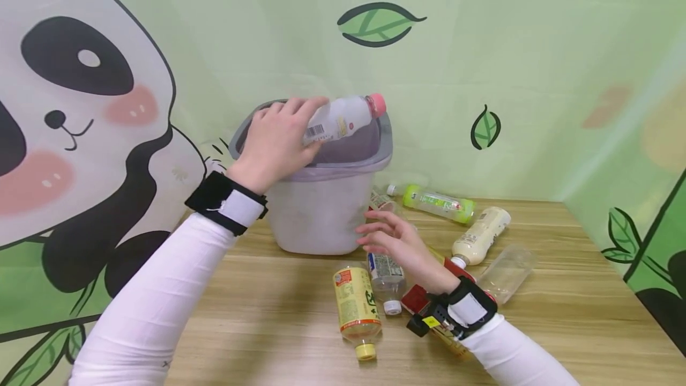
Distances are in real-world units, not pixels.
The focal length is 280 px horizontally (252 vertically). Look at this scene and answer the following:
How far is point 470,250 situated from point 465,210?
12.9 centimetres

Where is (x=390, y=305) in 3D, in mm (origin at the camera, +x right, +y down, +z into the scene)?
(75, 219, 486)

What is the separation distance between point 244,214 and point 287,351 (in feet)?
1.040

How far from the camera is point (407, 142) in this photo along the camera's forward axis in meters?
0.642

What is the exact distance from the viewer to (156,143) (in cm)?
56.6

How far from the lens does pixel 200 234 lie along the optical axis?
278 millimetres

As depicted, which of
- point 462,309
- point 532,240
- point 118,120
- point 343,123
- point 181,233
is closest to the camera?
point 181,233

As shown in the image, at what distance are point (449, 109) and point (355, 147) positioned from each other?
8.66 inches

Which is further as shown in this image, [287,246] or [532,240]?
[532,240]

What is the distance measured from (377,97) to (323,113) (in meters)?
0.091

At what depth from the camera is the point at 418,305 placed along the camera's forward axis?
480 mm

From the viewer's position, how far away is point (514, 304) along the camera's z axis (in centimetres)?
53.7

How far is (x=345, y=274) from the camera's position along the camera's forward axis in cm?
51.1

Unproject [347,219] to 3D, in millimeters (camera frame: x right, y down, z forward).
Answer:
(-1, 54, 500)

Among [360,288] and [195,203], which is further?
[360,288]

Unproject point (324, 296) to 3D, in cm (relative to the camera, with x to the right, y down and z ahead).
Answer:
(-4.5, 22.4, 54.1)

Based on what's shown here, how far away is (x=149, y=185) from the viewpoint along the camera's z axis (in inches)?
21.97

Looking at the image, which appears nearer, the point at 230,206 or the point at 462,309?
the point at 230,206

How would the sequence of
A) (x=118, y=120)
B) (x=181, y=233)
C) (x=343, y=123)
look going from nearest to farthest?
(x=181, y=233)
(x=343, y=123)
(x=118, y=120)

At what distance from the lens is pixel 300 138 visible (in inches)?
13.56

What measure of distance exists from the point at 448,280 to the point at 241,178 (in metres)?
0.289

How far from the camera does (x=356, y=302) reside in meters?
0.465

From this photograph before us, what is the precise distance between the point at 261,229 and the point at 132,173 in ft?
0.912
